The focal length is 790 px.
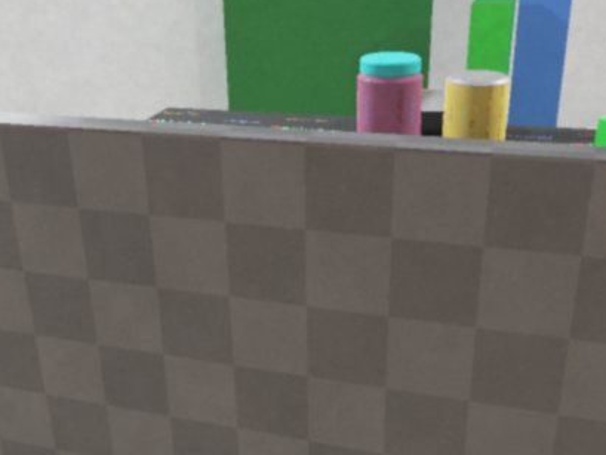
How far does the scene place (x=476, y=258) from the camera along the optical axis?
0.360 meters

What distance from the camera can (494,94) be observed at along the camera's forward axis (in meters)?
0.940

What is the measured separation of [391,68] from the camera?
83.1cm

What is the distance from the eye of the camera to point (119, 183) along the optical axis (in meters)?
0.399

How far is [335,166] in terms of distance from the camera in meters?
0.363

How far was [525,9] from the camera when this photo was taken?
8.283ft

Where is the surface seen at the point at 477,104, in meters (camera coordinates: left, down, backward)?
(-0.203, -0.143, -0.942)

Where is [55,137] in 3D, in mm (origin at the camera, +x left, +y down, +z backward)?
(125, -46, -400)

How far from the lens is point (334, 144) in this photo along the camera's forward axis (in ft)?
1.179

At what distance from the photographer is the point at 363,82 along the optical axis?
0.850 m

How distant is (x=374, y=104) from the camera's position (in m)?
0.847
